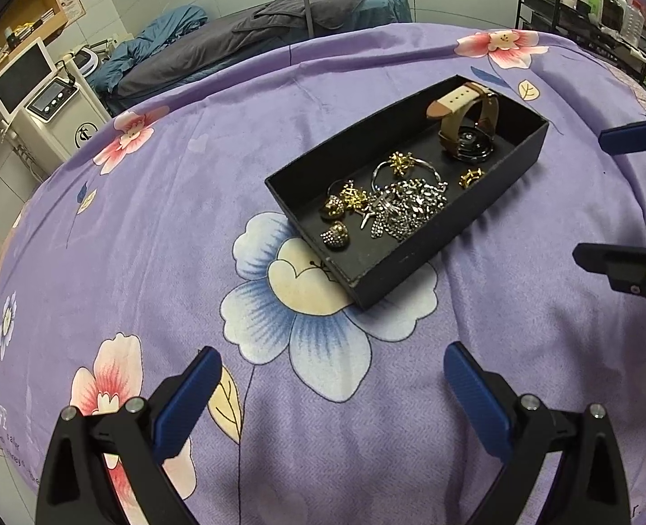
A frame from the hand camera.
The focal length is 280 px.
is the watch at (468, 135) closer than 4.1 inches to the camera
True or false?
false
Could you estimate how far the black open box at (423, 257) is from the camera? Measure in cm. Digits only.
14.9
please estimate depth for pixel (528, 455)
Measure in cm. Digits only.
4.1
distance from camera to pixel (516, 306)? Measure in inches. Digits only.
5.1
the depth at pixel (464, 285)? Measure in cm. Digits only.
14.3
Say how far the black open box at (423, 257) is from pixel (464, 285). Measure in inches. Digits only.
1.2
